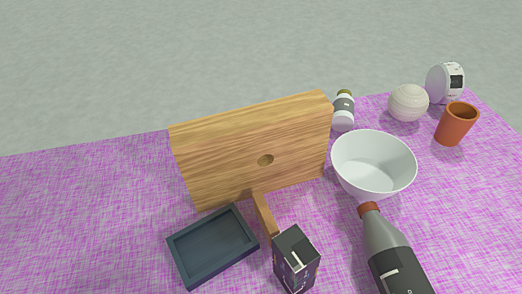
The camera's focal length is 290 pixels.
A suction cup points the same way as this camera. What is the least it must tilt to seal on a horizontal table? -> 42°
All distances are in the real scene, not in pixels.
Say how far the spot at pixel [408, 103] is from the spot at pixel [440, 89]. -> 9.7 centimetres
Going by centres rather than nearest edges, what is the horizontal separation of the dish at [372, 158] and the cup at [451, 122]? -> 19.1 centimetres
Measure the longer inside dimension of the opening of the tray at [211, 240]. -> 9.5 centimetres
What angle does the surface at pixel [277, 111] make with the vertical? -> 90°
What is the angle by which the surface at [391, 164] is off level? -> 67°
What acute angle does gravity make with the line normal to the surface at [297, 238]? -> 0°
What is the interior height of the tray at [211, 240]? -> 1.0 centimetres
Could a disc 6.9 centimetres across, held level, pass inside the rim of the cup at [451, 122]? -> no
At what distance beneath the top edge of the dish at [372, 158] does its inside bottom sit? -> 5.2 centimetres
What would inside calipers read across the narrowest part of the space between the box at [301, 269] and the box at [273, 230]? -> 2.6 centimetres
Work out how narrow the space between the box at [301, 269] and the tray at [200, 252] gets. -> 3.8 centimetres
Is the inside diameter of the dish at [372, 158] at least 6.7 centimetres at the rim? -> yes
